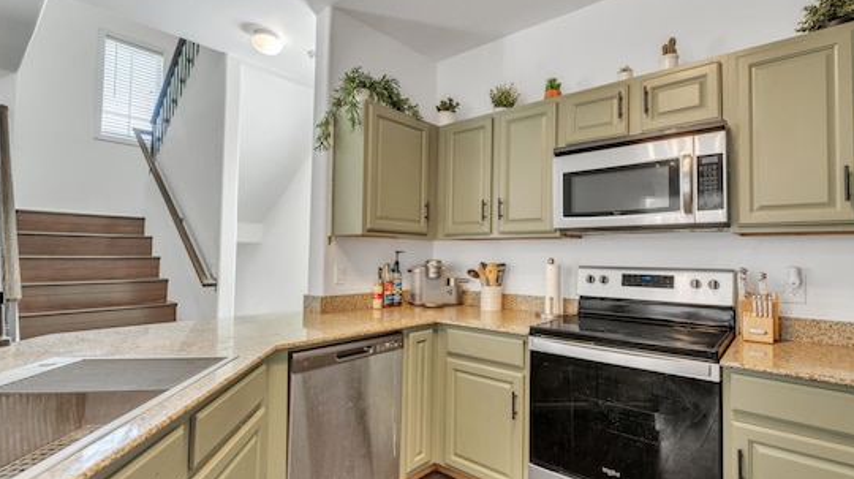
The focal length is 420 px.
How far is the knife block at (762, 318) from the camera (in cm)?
181.5
